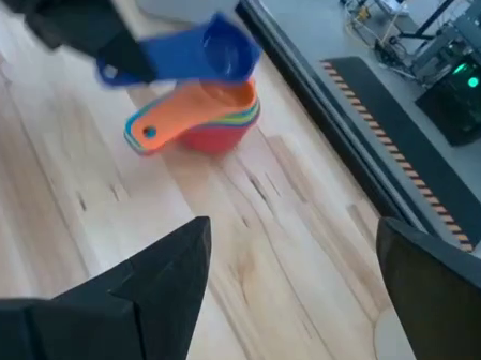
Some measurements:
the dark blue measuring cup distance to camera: 24.4 cm
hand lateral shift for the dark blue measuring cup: Left: 7.0 cm
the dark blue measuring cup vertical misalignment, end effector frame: Up: 4.4 cm
